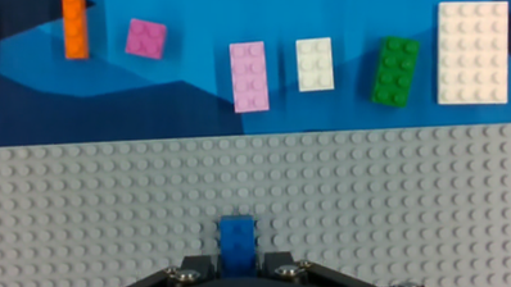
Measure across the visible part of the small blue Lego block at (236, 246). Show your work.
Real size ≈ 1.7 cm
Opposite edges: (220, 247), (255, 245)
Size in the image = sqrt((255 - 220)^2 + (247 - 245)^2) = 35 px
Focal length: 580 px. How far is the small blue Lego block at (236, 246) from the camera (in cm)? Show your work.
Distance from the camera = focal length * real size / size in the image = 580 * 1.7 / 35 = 28.2 cm
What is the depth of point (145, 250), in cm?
28.3
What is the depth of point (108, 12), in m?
0.280
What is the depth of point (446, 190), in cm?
28.3
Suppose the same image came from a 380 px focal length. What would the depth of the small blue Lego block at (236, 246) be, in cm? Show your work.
Distance from the camera = focal length * real size / size in the image = 380 * 1.7 / 35 = 18.5 cm
